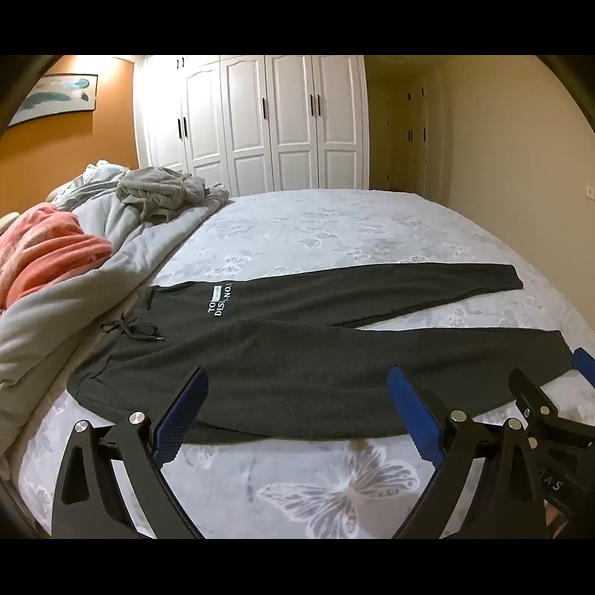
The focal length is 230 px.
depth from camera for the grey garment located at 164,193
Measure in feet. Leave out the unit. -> 2.8
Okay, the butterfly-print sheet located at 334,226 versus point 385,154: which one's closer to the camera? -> butterfly-print sheet located at 334,226
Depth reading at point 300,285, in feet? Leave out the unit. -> 1.4
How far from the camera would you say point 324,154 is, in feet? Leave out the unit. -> 5.6
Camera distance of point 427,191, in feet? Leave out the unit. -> 8.4
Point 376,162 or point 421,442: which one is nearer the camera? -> point 421,442
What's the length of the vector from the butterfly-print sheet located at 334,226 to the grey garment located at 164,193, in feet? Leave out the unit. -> 2.7
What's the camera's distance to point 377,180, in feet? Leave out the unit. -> 11.2
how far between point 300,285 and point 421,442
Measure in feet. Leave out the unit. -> 1.2
